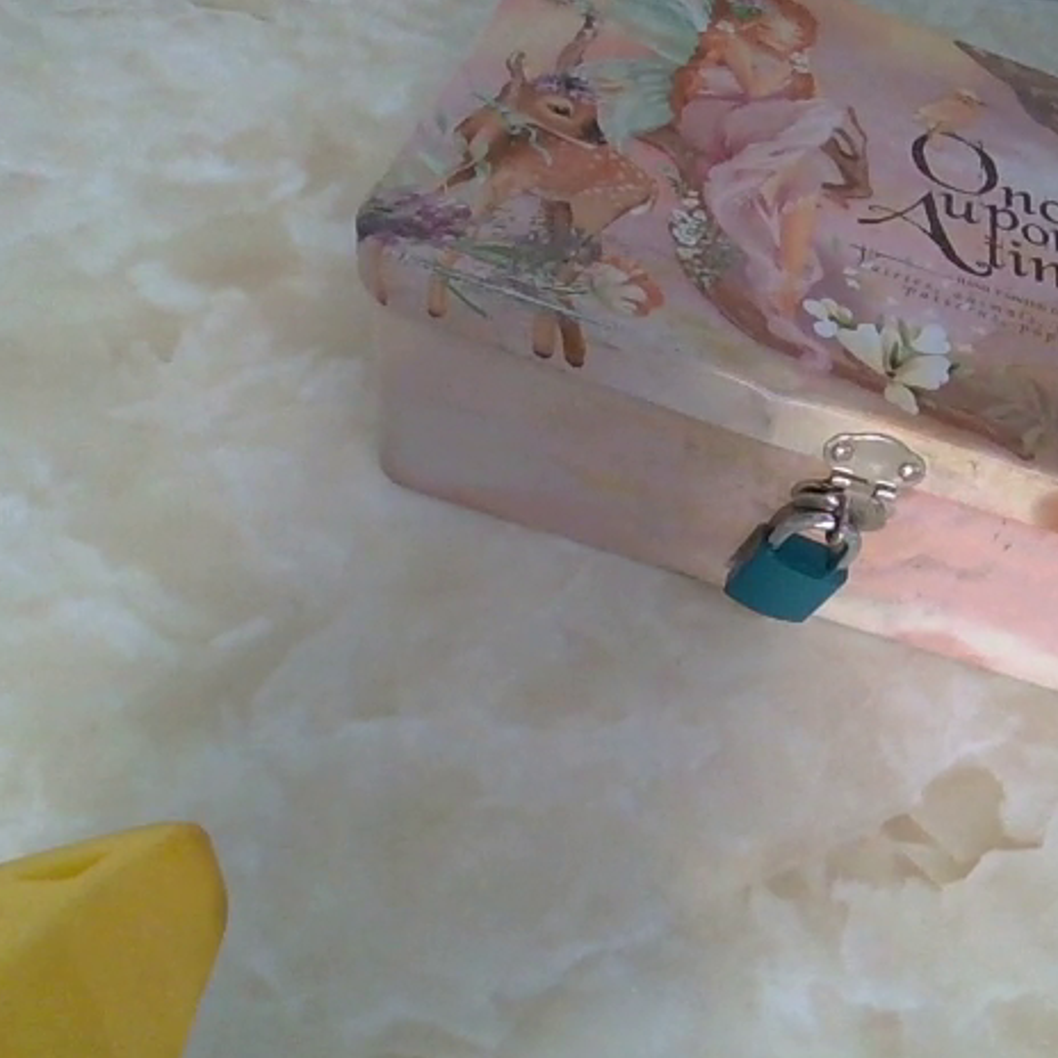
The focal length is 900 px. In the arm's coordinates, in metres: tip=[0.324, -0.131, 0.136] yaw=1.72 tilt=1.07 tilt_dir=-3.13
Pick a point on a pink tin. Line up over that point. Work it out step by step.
Pink tin: at (687, 240)
Where the gripper would land: (521, 1019)
Offset right in the image ~ 0.013 m
Offset up in the image ~ 0.153 m
Image right, in the arm's axes = (cos(yaw), sin(yaw)) = (cos(1.72), sin(1.72)) = (-0.149, 0.989)
Image up, in the arm's axes = (-sin(yaw), cos(yaw)) = (-0.989, -0.149)
Move = offset right * image right + offset up * image up = 0.013 * (-0.149, 0.989) + 0.153 * (-0.989, -0.149) = (-0.153, -0.010) m
Goal = tip + move = (0.324, -0.131) + (-0.153, -0.010) = (0.171, -0.141) m
Length of the move = sqrt((-0.153)**2 + (-0.010)**2) = 0.153 m
Lined up to begin with (within 0.02 m)? 0.153 >= 0.02, so no
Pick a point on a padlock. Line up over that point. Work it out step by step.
Padlock: at (790, 575)
Where the gripper would land: (521, 1019)
Offset right in the image ~ 0.052 m
Offset up in the image ~ 0.096 m
Image right, in the arm's axes = (cos(yaw), sin(yaw)) = (cos(1.72), sin(1.72)) = (-0.149, 0.989)
Image up, in the arm's axes = (-sin(yaw), cos(yaw)) = (-0.989, -0.149)
Move = offset right * image right + offset up * image up = 0.052 * (-0.149, 0.989) + 0.096 * (-0.989, -0.149) = (-0.103, 0.037) m
Goal = tip + move = (0.324, -0.131) + (-0.103, 0.037) = (0.221, -0.094) m
Length of the move = sqrt((-0.103)**2 + 0.037**2) = 0.109 m
Lined up to begin with (within 0.02 m)? 0.109 >= 0.02, so no
